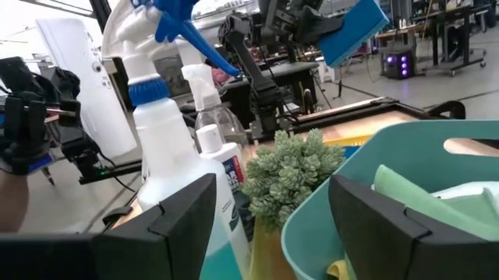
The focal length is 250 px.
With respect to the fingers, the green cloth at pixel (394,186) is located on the right.
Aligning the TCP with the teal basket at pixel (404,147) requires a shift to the right.
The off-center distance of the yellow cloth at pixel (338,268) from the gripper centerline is 2.8 inches right.
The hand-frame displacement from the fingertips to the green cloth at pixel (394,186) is 4.8 inches right, 2.6 inches down and 4.3 inches forward.
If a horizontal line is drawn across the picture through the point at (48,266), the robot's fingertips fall above it.
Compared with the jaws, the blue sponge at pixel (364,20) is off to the right.
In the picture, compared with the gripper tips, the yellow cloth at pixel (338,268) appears lower.
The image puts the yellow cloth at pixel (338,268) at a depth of 9.0 inches.
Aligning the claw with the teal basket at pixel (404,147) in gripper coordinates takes 7.4 inches right and 2.6 inches down.
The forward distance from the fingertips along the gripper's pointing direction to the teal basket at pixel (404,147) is 8.1 inches.
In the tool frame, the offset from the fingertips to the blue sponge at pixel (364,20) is 6.3 inches right, 3.7 inches up and 12.6 inches forward.
